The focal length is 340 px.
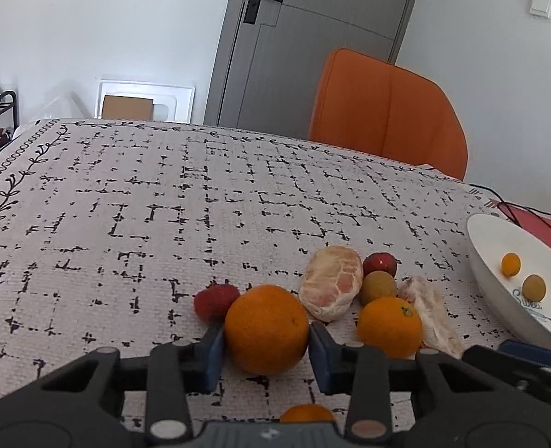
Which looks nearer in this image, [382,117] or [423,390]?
[423,390]

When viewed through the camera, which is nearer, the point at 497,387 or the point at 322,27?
the point at 497,387

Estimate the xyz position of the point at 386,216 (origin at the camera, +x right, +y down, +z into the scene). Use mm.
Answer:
(111, -9, 328)

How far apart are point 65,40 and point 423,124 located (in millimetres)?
1545

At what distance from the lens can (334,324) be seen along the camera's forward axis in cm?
19.6

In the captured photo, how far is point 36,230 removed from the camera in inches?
7.64

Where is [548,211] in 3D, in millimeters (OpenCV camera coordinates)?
(805, -54, 768)

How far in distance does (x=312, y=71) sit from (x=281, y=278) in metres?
1.567

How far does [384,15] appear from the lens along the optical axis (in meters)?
1.446

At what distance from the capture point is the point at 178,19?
1.308m

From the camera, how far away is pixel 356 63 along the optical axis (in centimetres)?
69.0

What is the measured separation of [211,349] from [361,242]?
0.196 m

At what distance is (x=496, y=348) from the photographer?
205 millimetres

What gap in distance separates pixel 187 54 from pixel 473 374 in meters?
1.637

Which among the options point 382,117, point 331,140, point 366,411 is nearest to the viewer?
point 366,411

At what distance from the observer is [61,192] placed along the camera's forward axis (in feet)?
0.788

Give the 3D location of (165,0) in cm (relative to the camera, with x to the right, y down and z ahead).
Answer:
(-48.5, -101.6, 124.2)

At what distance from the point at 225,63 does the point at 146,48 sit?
15.03 inches

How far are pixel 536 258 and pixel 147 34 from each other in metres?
1.614

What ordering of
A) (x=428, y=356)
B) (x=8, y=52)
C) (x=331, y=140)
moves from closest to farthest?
(x=428, y=356), (x=331, y=140), (x=8, y=52)

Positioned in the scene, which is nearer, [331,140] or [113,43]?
[331,140]

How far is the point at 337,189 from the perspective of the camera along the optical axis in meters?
0.359

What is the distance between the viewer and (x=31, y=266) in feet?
0.542
